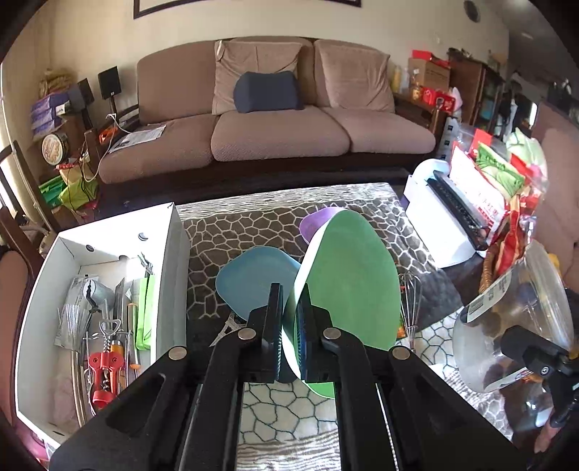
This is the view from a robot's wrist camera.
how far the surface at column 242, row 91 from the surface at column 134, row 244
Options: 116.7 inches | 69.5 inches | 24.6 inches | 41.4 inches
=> 41.4 inches
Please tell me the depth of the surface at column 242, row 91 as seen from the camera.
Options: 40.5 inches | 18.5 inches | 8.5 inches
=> 40.5 inches
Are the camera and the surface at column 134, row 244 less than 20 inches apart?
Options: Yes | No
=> Yes
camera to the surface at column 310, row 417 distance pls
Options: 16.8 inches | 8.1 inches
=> 8.1 inches
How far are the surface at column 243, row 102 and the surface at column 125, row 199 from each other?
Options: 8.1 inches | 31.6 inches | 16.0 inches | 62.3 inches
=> 31.6 inches
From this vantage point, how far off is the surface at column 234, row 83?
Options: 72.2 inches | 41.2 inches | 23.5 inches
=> 41.2 inches
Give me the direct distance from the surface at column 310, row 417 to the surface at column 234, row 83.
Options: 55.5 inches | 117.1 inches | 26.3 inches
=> 55.5 inches
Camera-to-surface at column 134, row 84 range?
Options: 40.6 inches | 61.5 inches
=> 40.6 inches
